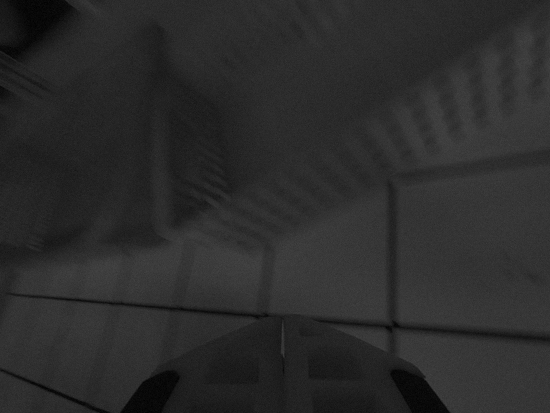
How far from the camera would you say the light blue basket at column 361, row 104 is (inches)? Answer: Roughly 10.9 inches from the viewpoint.
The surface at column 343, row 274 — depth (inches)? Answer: Roughly 9.3 inches from the viewpoint.
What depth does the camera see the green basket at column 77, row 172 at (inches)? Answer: The camera is 21.8 inches from the green basket at column 77, row 172.
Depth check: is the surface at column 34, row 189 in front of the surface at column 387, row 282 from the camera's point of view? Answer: nope
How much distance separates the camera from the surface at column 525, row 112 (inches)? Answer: Maybe 8.0 inches.
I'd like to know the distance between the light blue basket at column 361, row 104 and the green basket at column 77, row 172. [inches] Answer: My estimate is 19.0 inches.
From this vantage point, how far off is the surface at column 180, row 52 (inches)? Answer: The camera is 12.8 inches from the surface at column 180, row 52.
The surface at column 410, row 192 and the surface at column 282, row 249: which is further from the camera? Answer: The surface at column 282, row 249 is farther.
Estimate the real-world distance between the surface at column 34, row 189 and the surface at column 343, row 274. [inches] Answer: Looks like 20.3 inches.
